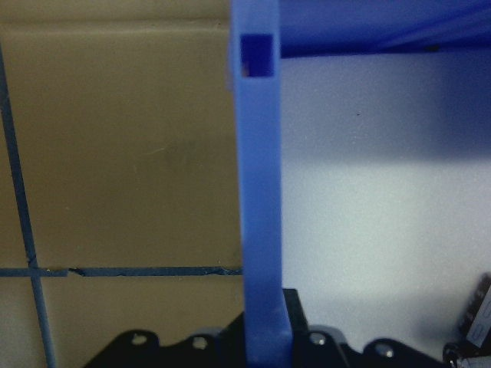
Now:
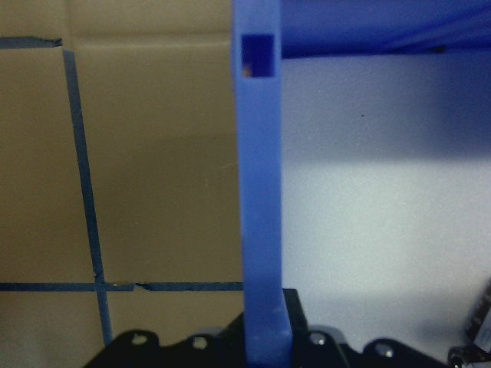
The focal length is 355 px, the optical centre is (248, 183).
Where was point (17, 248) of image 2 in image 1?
out of view
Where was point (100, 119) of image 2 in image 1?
[27, 105]
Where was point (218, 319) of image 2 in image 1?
[152, 304]
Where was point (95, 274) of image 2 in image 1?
[28, 259]
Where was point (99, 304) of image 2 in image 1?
[33, 290]
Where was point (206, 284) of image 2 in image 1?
[139, 269]
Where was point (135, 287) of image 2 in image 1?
[68, 273]
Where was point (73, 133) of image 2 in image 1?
[1, 118]
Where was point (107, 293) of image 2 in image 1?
[41, 278]
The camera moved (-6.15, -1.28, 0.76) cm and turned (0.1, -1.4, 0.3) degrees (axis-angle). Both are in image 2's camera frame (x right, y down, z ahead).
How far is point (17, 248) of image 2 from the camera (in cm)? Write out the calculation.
Same point in image 1: out of view, so can't triangulate
Depth ≈ 36.0 cm
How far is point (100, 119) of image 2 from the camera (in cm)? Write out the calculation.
Same point in image 1: (27, 105)
Lens distortion: small
Without the rotation = (27, 105) rotated by (-0.1, 1.4, -0.3) degrees = (39, 108)
Parallax in x = 39 - 100 = -61 px
Pixels from centre = 39 - 248 = -209 px
Depth = (focal length * move right - pixels from centre * move ahead) / parallax = (355 * (-6.15) - (-209) * 0.76) / (-61) = (-2183.25 - (-158.84)) / (-61) = -2024.41 / (-61) = 33.2 cm
